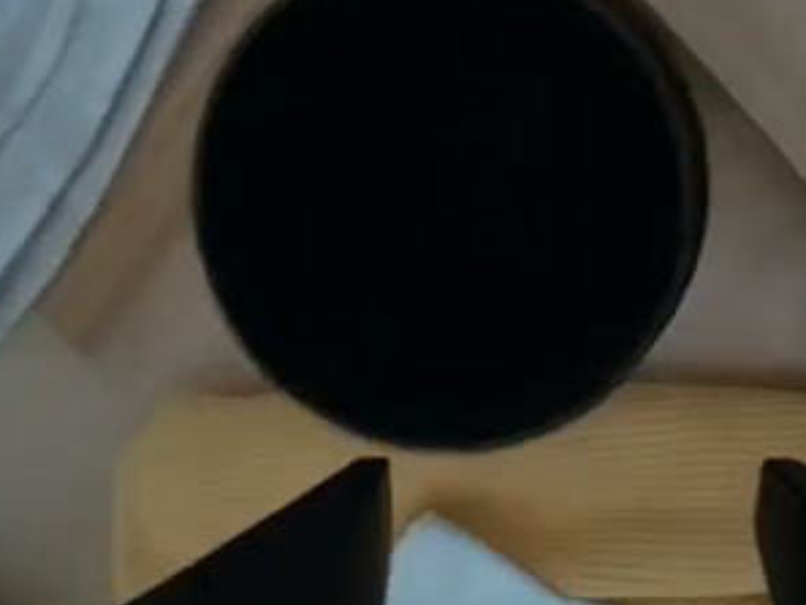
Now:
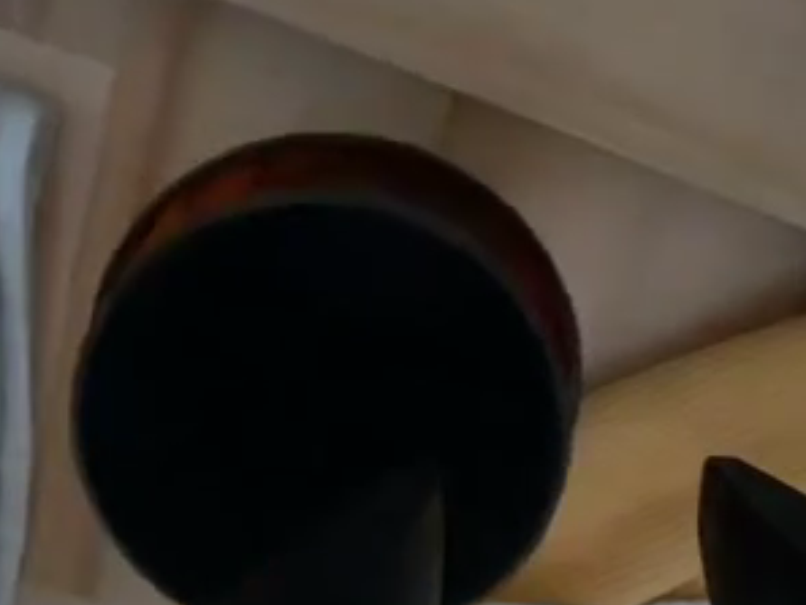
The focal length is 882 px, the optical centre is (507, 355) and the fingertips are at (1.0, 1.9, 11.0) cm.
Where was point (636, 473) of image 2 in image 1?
[650, 473]
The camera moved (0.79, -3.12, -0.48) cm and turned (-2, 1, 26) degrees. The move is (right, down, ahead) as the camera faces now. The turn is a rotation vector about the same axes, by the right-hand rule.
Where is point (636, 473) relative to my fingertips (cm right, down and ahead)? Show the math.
In image 1: (650, 473)
Lens distortion: small
Without the rotation = (650, 473) rotated by (2, -1, -26) degrees = (665, 372)
Shift in y = 372 − 473 = -101 px
Pixels from centre = 372 − 355 = 17 px
Depth = (focal length × move down − pixels from centre × move ahead) ÷ shift = (882 × (-3.12) − 17 × (-0.48)) ÷ (-101) = (-2751.84 − (-8.16)) ÷ (-101) = -2743.68 ÷ (-101) = 27.2 cm
Right of the camera = (x − centre x) × depth ÷ focal length = (636 − 507) × 27.2 ÷ 882 = 4.0 cm
Down from the camera = (y − centre y) × depth ÷ focal length = (473 − 355) × 27.2 ÷ 882 = 3.6 cm
From the fingertips = (right, down, depth) − fingertips = (4.0, 3.6, 27.2) − (1.0, 1.9, 11.0) = (3.0, 1.7, 16.2) cm
Between the fingers? no
